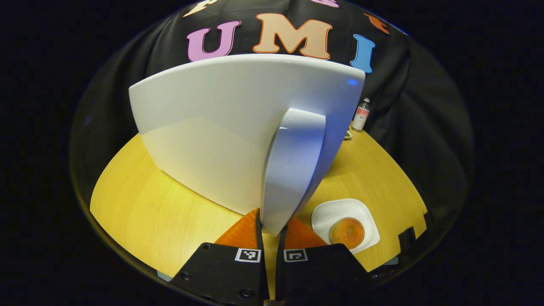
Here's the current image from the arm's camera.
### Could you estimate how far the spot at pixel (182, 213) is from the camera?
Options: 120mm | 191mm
191mm

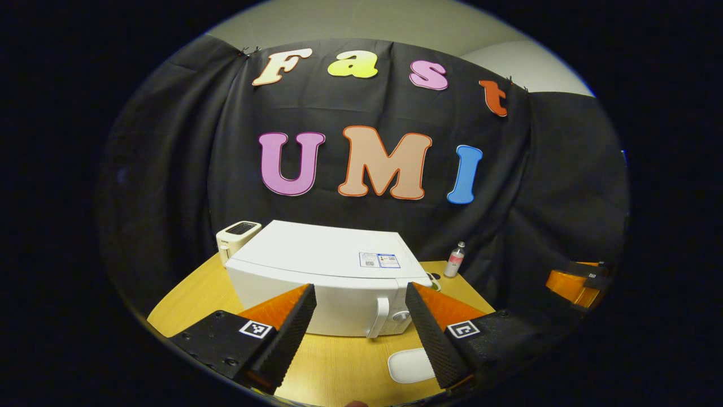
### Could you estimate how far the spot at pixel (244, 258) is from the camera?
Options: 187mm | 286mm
286mm

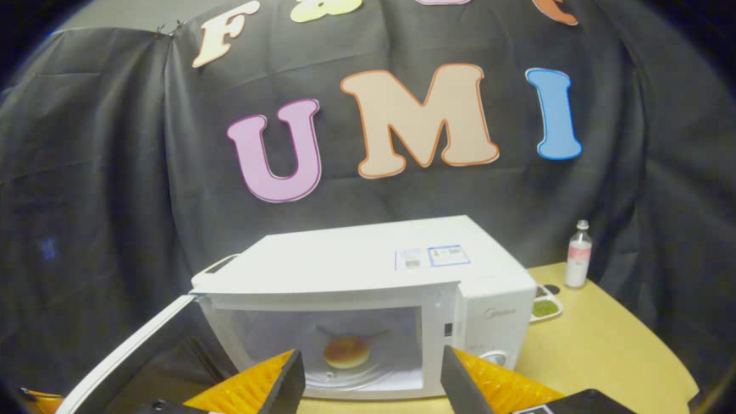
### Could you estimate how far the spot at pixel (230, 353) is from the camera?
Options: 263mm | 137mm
263mm

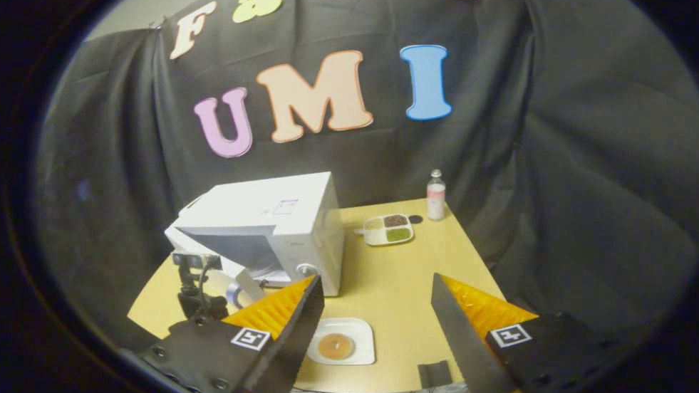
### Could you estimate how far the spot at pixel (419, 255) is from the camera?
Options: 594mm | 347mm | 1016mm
594mm

